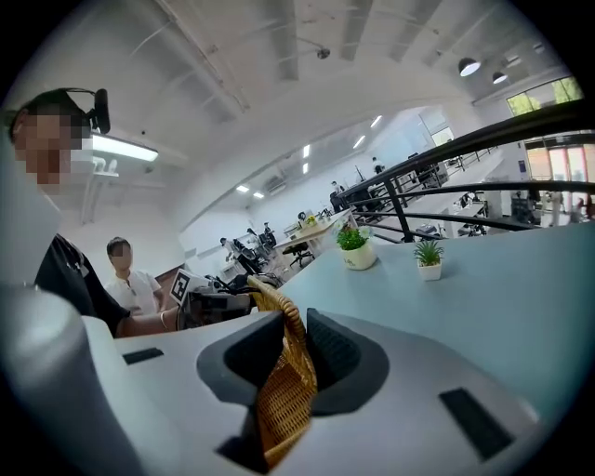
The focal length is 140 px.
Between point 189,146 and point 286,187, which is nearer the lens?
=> point 189,146
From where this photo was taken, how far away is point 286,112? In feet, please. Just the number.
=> 7.0
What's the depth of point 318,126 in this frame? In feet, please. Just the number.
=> 7.2
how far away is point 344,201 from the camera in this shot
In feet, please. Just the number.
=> 8.3
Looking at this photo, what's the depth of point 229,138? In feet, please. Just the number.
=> 7.5
